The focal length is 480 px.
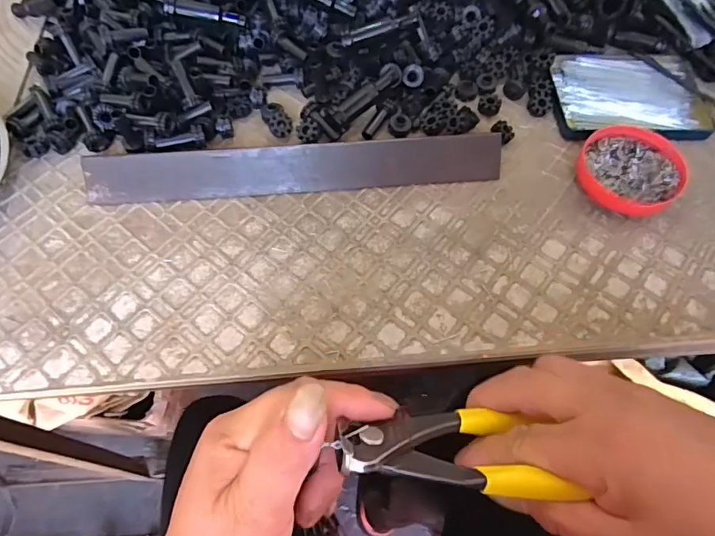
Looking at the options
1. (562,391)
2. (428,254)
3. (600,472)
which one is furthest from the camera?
(428,254)

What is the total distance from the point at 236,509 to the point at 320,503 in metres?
0.047

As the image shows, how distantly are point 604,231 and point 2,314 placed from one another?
0.435m

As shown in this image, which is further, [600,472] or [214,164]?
[214,164]

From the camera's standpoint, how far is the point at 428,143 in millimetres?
381

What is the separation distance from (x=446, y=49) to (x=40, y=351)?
1.320 feet

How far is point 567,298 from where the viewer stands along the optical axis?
0.337 meters

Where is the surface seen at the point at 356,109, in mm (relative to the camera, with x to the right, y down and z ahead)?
(-1, -132, 397)

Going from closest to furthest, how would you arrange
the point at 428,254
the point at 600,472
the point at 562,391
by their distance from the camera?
the point at 600,472
the point at 562,391
the point at 428,254

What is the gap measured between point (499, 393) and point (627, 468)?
63 mm

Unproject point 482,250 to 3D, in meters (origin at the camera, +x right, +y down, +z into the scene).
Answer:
(0.093, -0.013, 0.356)

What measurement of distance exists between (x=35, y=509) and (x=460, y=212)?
1.066 metres

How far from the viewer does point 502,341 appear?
1.048 ft

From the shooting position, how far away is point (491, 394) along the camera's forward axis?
0.776 feet

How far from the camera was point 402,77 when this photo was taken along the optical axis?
418 millimetres

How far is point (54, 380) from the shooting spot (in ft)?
0.991

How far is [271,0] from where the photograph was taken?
0.433 metres

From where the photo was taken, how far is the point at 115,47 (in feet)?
1.348

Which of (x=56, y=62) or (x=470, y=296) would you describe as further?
(x=56, y=62)

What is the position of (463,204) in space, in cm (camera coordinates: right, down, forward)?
(8.3, -5.0, 37.6)

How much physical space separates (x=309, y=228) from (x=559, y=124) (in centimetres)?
23.5

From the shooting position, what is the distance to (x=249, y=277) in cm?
34.0
